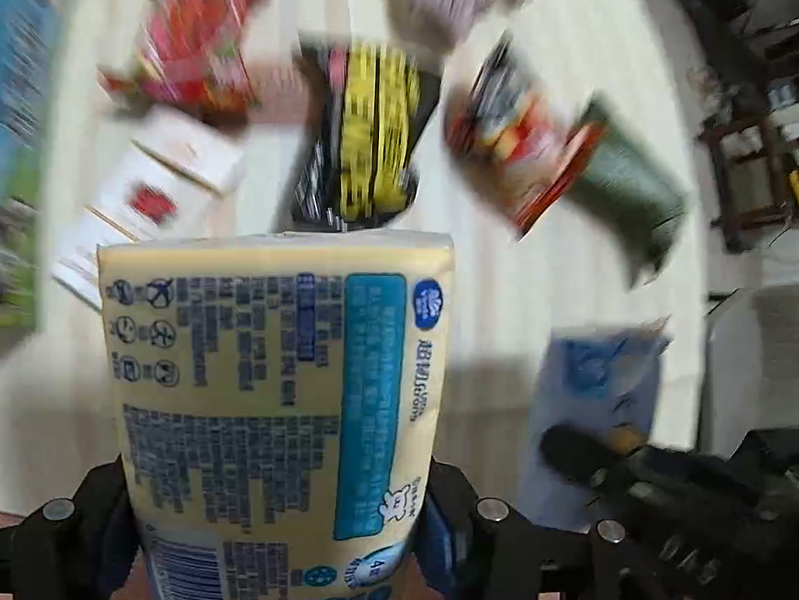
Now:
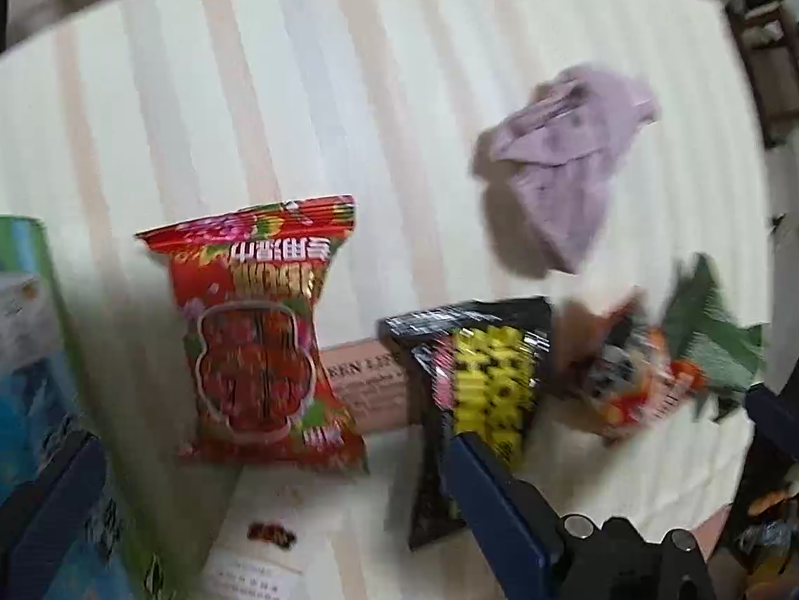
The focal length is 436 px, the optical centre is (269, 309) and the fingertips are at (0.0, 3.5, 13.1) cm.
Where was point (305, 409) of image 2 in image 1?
[218, 39]
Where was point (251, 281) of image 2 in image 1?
out of view
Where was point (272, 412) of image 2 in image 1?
[193, 44]
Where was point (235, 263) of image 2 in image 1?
out of view
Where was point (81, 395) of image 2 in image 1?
[53, 47]
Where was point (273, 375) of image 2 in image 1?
[204, 24]
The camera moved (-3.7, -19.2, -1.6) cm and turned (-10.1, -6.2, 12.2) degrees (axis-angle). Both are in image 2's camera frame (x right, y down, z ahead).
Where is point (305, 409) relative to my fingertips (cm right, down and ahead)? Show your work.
Match in image 1: (218, 39)
Lens distortion: too large to triangulate
Depth ≈ 18.3 cm
Right of the camera = (x − centre x) × depth / focal length = (305 − 269) × 18.3 / 436 = 1.5 cm
Down from the camera = (y − centre y) × depth / focal length = (409 − 309) × 18.3 / 436 = 4.2 cm
Offset = (right, down, depth) − fingertips = (1.5, 4.2, 18.3) − (0.0, 3.5, 13.1) = (1.5, 0.7, 5.2) cm
Is that point where the fingertips would close? no
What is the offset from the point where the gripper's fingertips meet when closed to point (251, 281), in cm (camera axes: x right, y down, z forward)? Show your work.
Match in image 1: out of view, so can't triangulate
Depth ≈ 17.2 cm
Right of the camera = (x − centre x) × depth / focal length = (251 − 269) × 17.2 / 436 = -0.7 cm
Down from the camera = (y − centre y) × depth / focal length = (281 − 309) × 17.2 / 436 = -1.1 cm
Offset = (right, down, depth) − fingertips = (-0.7, -1.1, 17.2) − (0.0, 3.5, 13.1) = (-0.7, -4.6, 4.1) cm
Is that point where the fingertips would close? no
